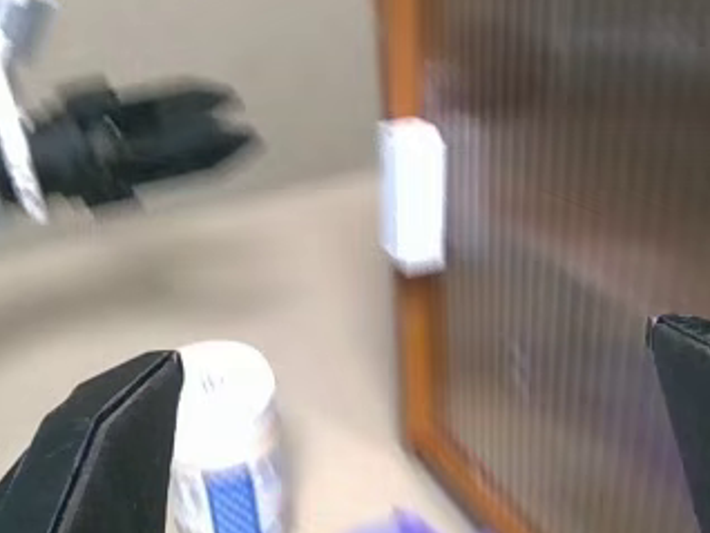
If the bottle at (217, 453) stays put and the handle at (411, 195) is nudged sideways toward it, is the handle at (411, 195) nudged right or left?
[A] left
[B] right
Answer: [A]
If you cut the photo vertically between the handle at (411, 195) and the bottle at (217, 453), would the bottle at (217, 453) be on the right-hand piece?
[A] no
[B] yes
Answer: [A]
